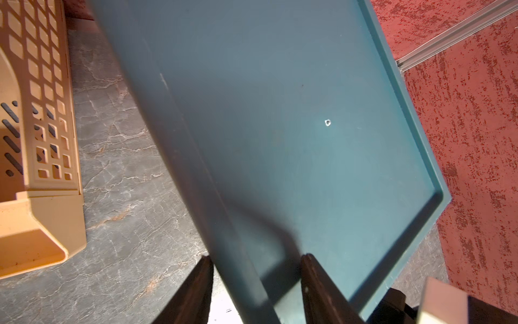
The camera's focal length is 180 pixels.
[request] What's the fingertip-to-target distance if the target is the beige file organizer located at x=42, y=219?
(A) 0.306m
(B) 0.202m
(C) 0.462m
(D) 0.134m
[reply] (B) 0.202m
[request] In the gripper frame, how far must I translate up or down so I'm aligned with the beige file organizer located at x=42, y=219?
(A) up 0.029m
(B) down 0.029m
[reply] (B) down 0.029m
